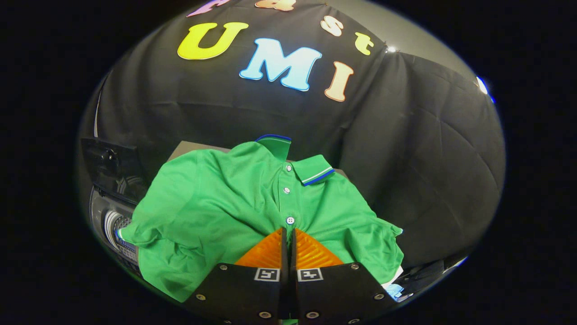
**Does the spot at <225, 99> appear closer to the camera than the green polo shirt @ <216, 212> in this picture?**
No

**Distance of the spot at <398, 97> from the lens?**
63.5 centimeters

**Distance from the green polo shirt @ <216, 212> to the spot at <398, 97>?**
106.0 centimeters

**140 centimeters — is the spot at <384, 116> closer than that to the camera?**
Yes

